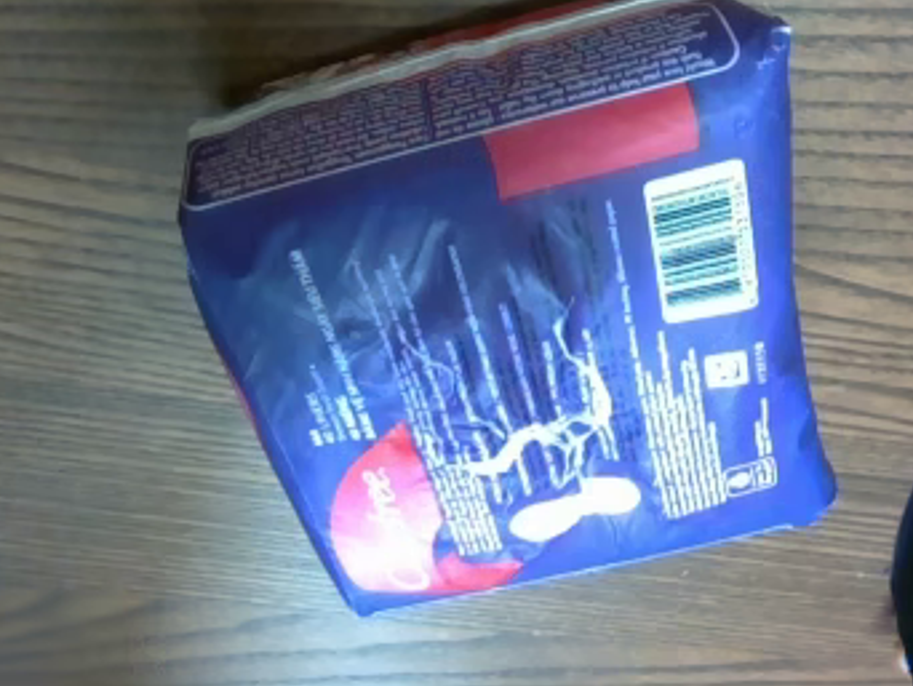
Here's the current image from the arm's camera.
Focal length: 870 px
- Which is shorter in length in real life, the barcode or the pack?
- The barcode.
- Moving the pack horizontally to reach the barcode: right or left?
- Right.
